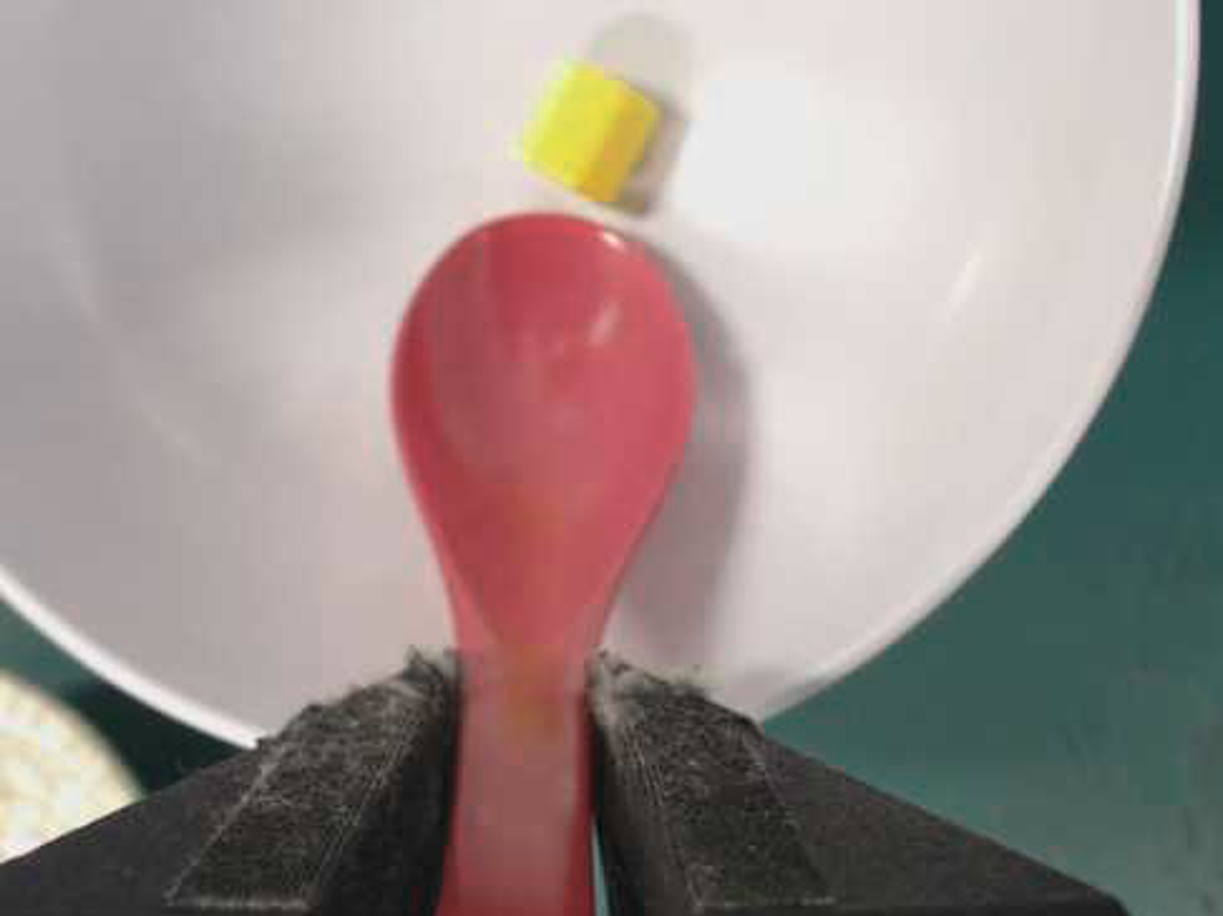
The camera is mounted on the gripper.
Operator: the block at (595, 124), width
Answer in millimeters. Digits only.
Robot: 16
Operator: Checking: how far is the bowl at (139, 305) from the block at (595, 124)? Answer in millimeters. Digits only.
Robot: 61
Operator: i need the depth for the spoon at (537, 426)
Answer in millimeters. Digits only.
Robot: 191
